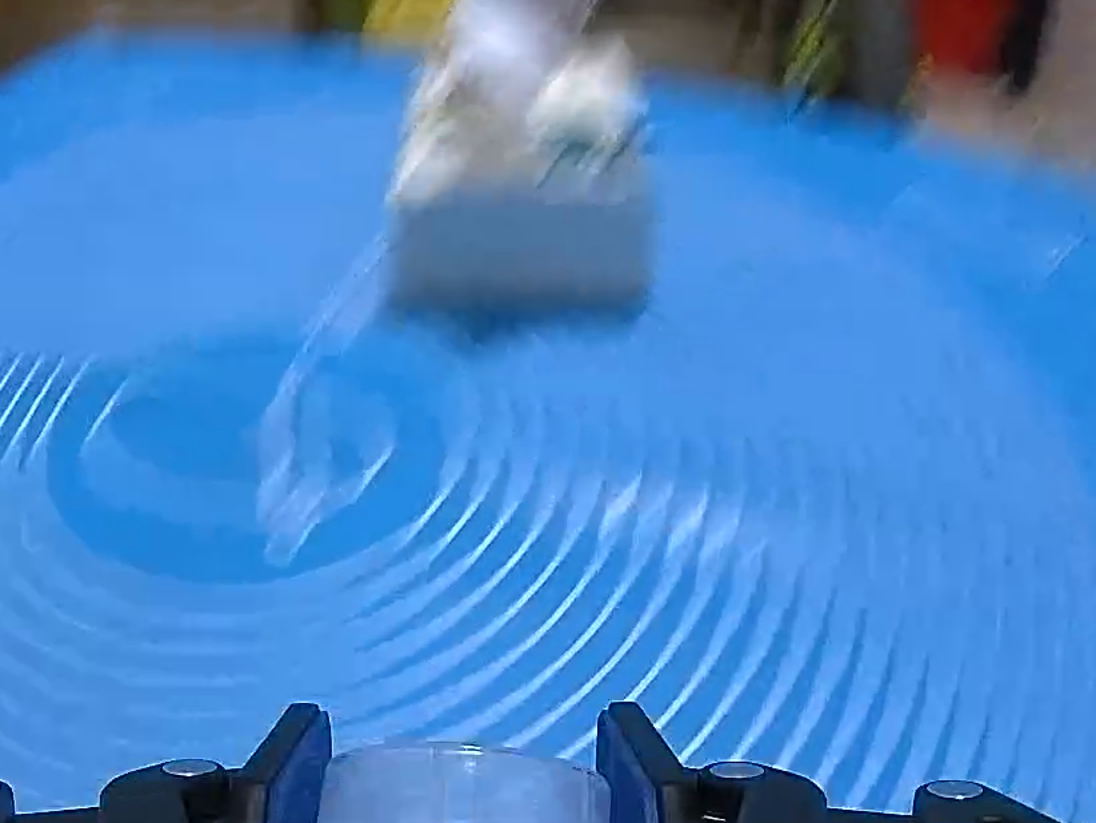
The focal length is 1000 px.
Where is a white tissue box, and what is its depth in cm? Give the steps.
Pixel: (487, 239)
Edge pixels: (391, 232), (652, 229)
Size in the image = √((652 - 391)² + (232 - 229)²) = 261 px
True size ≈ 9.2 cm
Depth = focal length · true size / size in the image = 1000 · 9.2 / 261 = 35.2 cm
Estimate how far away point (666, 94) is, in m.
0.518
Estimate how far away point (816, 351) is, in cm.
34.2
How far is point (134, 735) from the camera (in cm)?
23.2
